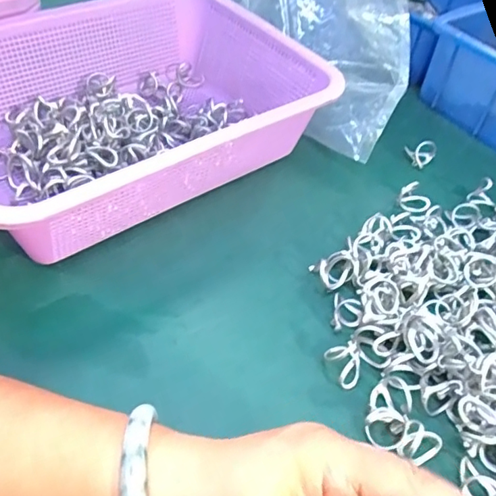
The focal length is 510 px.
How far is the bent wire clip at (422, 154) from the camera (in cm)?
47.9
